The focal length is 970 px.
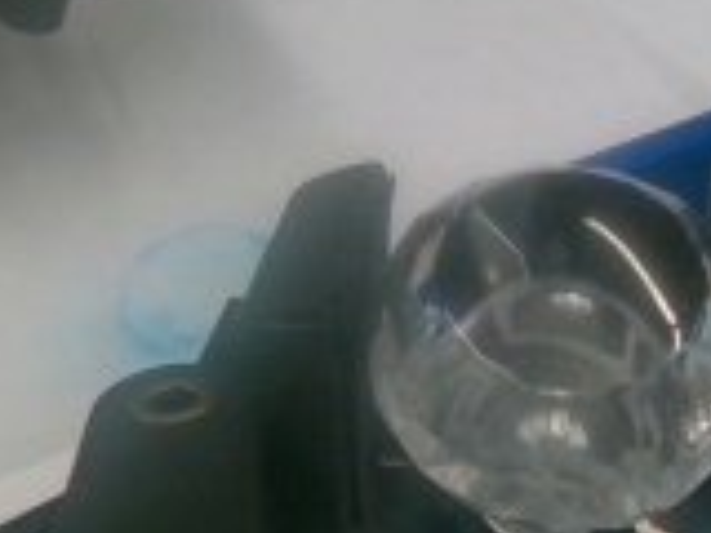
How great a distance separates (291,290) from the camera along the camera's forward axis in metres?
0.08

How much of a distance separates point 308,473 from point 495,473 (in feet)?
0.05

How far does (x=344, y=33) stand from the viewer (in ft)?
1.08

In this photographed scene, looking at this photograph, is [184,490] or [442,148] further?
[442,148]

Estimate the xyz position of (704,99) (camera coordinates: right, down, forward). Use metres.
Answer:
(0.114, -0.054, 0.303)

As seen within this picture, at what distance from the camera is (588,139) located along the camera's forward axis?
11.49 inches

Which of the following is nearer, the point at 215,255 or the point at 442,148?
the point at 215,255

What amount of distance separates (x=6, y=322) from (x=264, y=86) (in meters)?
0.11

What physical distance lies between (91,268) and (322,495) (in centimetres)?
19.7

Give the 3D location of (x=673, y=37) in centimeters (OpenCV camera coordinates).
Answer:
(11.2, -8.0, 32.6)

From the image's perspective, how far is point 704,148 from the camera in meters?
0.27

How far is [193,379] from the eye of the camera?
3.01 inches

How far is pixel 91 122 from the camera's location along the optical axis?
0.996 ft

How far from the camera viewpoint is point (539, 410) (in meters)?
0.07

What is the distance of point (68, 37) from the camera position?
0.33 meters

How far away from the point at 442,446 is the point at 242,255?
0.19m
